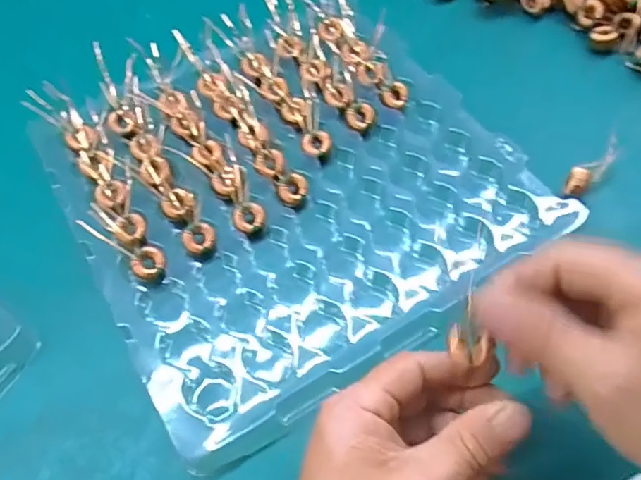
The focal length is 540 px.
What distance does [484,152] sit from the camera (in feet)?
1.250

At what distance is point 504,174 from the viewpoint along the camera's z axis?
373mm

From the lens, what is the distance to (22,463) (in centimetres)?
29.5

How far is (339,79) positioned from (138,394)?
0.270 m

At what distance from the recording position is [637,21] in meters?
0.436

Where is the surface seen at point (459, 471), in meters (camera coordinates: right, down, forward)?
(0.059, 0.098, 0.225)

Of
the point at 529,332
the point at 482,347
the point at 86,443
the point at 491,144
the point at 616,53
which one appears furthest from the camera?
the point at 616,53

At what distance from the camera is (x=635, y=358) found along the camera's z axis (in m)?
0.202

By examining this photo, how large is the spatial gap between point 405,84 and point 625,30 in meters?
0.184

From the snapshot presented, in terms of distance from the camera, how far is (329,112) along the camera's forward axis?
405 mm

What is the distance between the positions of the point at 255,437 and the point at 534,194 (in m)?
0.239

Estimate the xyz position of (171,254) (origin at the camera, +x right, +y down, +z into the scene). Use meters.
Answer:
(-0.096, 0.010, 0.343)

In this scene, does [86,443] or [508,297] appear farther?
[86,443]

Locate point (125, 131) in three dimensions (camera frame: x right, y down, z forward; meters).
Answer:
(-0.147, -0.081, 0.402)

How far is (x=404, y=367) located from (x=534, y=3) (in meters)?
0.362

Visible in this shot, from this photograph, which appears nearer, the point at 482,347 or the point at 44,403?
the point at 482,347

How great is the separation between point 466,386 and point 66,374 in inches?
9.08

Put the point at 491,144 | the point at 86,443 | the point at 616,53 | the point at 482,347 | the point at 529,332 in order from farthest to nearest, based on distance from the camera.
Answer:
1. the point at 616,53
2. the point at 491,144
3. the point at 86,443
4. the point at 482,347
5. the point at 529,332

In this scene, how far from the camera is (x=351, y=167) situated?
0.387 metres

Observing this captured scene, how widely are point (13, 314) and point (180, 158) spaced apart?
0.149 metres

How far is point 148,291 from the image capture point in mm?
337

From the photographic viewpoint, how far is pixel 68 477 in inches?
11.43
